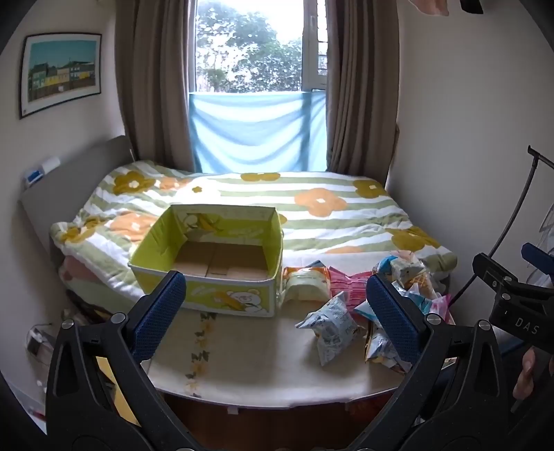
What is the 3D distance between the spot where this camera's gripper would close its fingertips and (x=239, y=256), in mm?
489

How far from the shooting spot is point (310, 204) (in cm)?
125.7

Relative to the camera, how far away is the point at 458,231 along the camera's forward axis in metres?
0.792

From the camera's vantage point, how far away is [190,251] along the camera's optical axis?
609 mm

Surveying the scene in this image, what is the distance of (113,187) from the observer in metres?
1.165

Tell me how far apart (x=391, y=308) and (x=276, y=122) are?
5.582 feet

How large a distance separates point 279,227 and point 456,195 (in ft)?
3.238

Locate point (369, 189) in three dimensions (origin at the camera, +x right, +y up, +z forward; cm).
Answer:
(66.0, 17.6, 140.7)

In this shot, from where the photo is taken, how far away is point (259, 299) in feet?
1.278

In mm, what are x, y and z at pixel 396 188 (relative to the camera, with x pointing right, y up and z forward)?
(952, 203, 1498)

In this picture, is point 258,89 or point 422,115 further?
point 258,89

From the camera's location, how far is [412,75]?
1028 mm

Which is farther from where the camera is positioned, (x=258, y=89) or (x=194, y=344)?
(x=258, y=89)

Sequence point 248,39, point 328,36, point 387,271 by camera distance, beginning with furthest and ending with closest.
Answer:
point 248,39 → point 328,36 → point 387,271

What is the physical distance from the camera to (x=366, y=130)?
5.003 ft

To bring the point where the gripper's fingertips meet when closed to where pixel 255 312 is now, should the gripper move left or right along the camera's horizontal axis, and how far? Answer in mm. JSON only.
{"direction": "left", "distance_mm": 46}

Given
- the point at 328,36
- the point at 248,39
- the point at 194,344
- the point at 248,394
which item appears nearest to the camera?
the point at 248,394

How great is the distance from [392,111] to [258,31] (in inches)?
50.84

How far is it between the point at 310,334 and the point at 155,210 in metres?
1.126

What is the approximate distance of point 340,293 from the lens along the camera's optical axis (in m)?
0.396

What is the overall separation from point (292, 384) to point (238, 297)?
206 mm

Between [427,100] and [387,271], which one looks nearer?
[387,271]

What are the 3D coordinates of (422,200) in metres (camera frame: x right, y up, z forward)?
(0.943, 0.087, 1.150)

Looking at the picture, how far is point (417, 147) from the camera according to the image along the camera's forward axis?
1166mm

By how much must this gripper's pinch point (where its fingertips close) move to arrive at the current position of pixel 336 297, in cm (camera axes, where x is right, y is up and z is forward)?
(11.7, -12.9, 25.5)

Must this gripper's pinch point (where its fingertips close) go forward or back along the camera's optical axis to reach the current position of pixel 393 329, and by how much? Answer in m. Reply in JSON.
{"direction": "back", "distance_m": 0.049}

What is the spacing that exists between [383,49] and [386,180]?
3.652 ft
